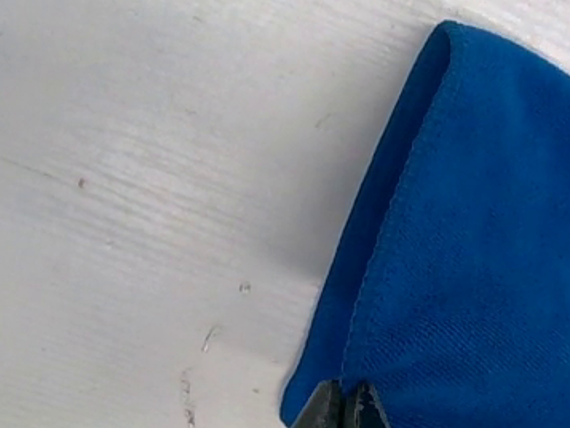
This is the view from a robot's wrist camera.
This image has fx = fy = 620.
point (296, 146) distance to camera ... 207 mm
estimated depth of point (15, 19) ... 202 mm
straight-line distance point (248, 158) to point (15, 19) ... 77 mm
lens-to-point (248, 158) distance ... 209 mm
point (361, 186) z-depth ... 207 mm
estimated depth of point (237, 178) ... 210 mm
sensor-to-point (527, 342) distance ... 204 mm
